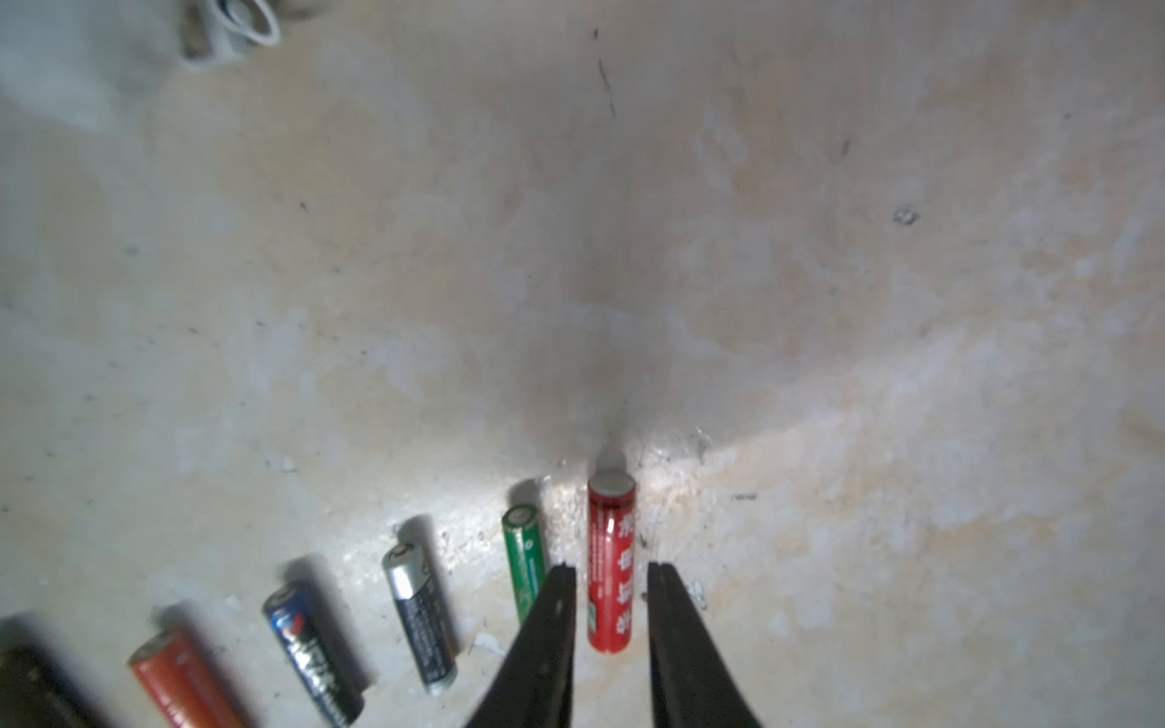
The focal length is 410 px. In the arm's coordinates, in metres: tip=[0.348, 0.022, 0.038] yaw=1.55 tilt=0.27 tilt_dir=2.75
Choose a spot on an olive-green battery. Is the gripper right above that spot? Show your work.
Olive-green battery: pixel (519, 522)
Spot straight below the gripper: (605, 552)
Offset right in the picture ~ -0.023 m
Offset up in the picture ~ 0.008 m
Picture right, in the arm's axes = (cos(yaw), sin(yaw)) = (cos(1.55), sin(1.55)) = (0.021, 1.000)
Picture up, in the arm's axes = (-sin(yaw), cos(yaw)) = (-1.000, 0.021)
Move = offset right * picture right + offset up * picture up = -0.023 * (0.021, 1.000) + 0.008 * (-1.000, 0.021) = (-0.008, -0.023) m
New position = tip + move = (0.348, 0.022) + (-0.008, -0.023) = (0.340, -0.001) m
Length of the move = sqrt((-0.008)**2 + (-0.023)**2) = 0.024 m
Lined up (within 0.02 m)? 0.024 >= 0.02, so no
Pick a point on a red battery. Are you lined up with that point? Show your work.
Red battery: pixel (612, 486)
Spot straight below the gripper: (605, 552)
Offset right in the picture ~ 0.002 m
Offset up in the picture ~ 0.015 m
Picture right, in the arm's axes = (cos(yaw), sin(yaw)) = (cos(1.55), sin(1.55)) = (0.021, 1.000)
Picture up, in the arm's axes = (-sin(yaw), cos(yaw)) = (-1.000, 0.021)
Move = offset right * picture right + offset up * picture up = 0.002 * (0.021, 1.000) + 0.015 * (-1.000, 0.021) = (-0.015, 0.002) m
New position = tip + move = (0.348, 0.022) + (-0.015, 0.002) = (0.333, 0.024) m
Length of the move = sqrt((-0.015)**2 + 0.002**2) = 0.015 m
Lined up (within 0.02 m)? 0.015 < 0.02, so yes
